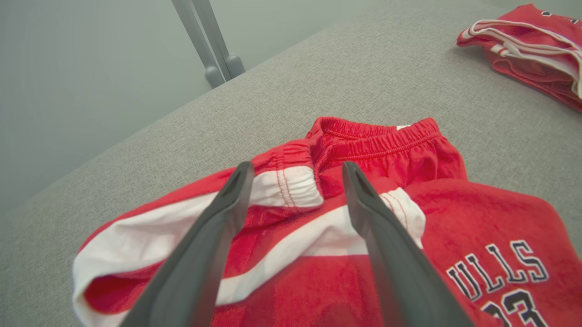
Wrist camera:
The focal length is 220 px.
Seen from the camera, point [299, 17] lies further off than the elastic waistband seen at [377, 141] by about 19.2 inches.
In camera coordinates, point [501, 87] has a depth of 9.4 inches.
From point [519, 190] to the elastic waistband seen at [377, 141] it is 4.9 inches.
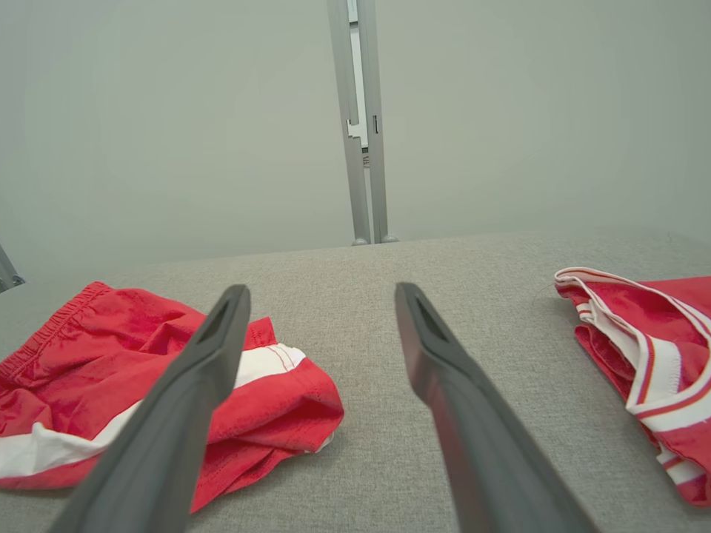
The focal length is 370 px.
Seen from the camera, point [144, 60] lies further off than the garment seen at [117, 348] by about 15.3 inches.
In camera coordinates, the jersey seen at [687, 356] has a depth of 9.6 inches.
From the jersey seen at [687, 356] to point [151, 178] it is 35.7 inches.
